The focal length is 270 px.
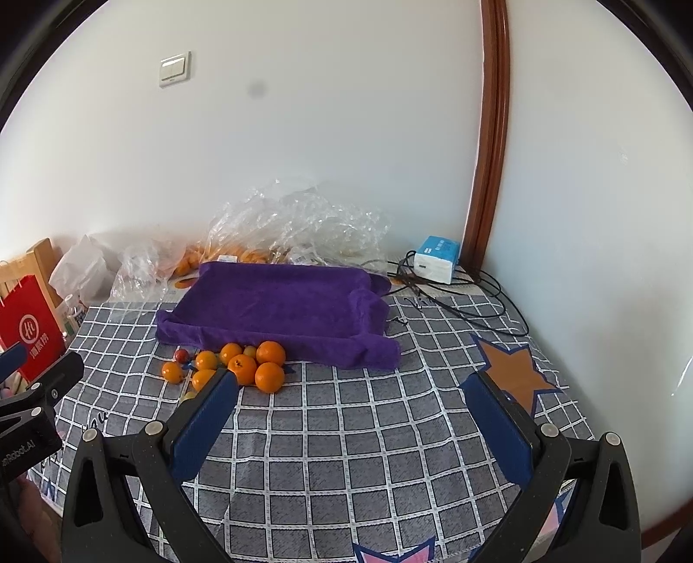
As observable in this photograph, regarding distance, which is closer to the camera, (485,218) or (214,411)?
(214,411)

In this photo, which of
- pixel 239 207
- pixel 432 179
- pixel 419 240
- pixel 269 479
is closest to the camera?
pixel 269 479

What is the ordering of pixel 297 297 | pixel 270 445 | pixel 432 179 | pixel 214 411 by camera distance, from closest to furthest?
pixel 214 411, pixel 270 445, pixel 297 297, pixel 432 179

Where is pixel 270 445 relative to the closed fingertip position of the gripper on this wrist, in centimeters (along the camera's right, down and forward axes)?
(-9.3, 13.3, 12.8)

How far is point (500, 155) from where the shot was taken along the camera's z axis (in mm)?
535

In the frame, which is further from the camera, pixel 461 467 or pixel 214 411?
pixel 461 467

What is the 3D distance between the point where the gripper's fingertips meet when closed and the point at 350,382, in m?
0.230

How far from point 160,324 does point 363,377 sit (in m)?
0.341

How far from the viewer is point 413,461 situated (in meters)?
0.249

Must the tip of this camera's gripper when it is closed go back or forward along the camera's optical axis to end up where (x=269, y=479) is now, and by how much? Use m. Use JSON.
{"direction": "forward", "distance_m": 0.093}

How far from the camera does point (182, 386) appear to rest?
0.306m

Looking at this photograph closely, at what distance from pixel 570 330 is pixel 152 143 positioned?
1050mm

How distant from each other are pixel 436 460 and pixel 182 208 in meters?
0.751

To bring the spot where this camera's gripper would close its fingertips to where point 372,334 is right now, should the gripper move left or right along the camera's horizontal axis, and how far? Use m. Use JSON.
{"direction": "right", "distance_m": 0.028}

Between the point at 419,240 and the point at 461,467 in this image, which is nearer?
the point at 461,467

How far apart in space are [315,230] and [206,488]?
0.532 meters

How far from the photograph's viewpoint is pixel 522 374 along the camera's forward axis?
1.146 feet

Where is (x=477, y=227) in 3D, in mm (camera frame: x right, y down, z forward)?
(348, -188, 667)

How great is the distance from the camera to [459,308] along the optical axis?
1.659ft

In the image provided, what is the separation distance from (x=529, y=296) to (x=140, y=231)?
1029mm

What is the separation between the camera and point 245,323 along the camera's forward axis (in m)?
0.424

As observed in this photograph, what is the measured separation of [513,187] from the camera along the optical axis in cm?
52.9

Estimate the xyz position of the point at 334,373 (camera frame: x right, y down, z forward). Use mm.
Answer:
(-24, 108, 358)

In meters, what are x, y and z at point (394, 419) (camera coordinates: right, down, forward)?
(0.053, 0.152, 0.301)

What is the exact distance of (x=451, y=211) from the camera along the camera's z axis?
26.56 inches

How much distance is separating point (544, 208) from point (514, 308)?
0.808ft

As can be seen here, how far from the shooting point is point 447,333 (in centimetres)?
43.4
